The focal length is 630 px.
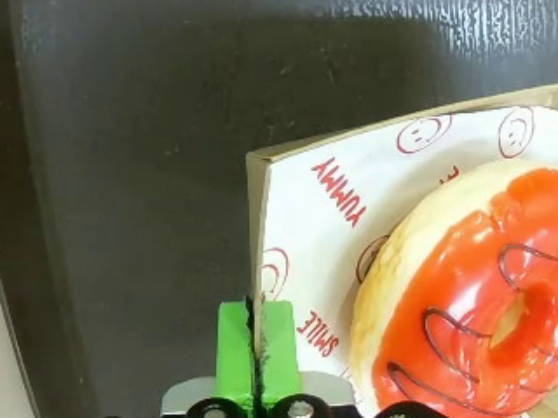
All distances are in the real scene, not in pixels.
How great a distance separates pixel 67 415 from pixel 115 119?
16.7cm

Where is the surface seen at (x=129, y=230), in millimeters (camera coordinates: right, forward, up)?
(-68, 284, -11)

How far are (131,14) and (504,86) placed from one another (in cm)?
16.5

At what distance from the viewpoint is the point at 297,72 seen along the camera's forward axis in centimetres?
26.0

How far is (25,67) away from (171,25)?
0.067m

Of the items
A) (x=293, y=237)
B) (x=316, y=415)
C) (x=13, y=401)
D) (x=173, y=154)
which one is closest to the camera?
(x=316, y=415)

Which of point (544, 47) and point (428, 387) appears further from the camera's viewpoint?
point (544, 47)

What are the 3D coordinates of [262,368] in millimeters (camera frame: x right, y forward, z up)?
(-3, 122, -31)

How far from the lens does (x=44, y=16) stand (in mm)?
245

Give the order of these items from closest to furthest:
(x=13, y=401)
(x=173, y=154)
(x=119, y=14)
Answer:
(x=119, y=14) → (x=173, y=154) → (x=13, y=401)

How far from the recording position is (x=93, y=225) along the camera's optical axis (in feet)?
0.927

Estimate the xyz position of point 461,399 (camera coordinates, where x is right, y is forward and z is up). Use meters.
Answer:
(0.049, 0.161, -0.052)

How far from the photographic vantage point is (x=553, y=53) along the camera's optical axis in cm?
26.2

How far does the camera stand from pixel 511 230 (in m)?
0.148

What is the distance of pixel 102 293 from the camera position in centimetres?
29.7

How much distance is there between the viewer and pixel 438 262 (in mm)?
145

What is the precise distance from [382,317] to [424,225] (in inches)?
0.98

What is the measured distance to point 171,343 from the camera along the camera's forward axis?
1.015ft

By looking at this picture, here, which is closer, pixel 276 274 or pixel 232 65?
pixel 276 274

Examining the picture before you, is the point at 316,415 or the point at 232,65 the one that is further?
the point at 232,65

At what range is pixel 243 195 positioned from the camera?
28.0 cm

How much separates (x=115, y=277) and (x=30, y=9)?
13.0 cm
